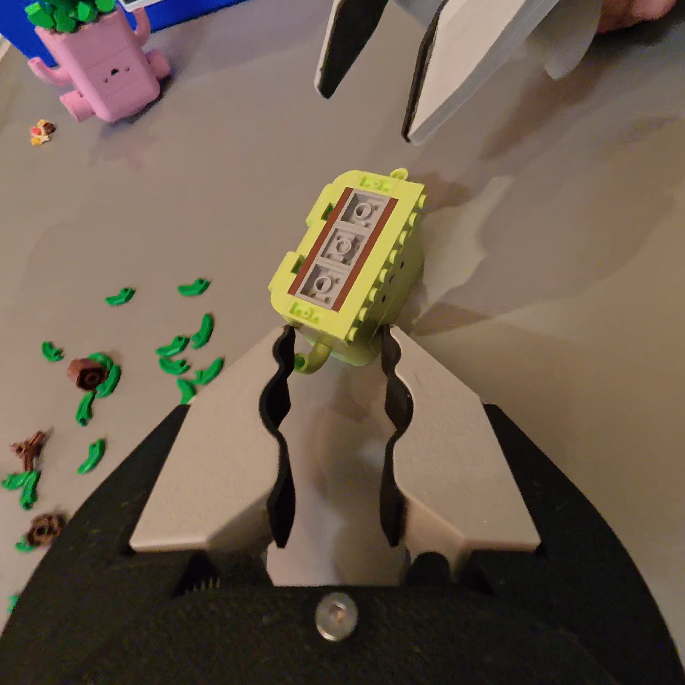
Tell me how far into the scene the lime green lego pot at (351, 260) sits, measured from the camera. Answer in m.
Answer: roughly 0.132 m
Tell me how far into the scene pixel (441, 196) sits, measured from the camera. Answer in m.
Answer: roughly 0.180 m
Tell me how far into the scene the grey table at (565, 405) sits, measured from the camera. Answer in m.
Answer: roughly 0.133 m
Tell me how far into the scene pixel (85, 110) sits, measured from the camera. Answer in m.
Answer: roughly 0.256 m
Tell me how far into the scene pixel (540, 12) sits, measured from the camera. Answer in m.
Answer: roughly 0.098 m
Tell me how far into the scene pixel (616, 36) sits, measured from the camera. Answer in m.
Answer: roughly 0.183 m
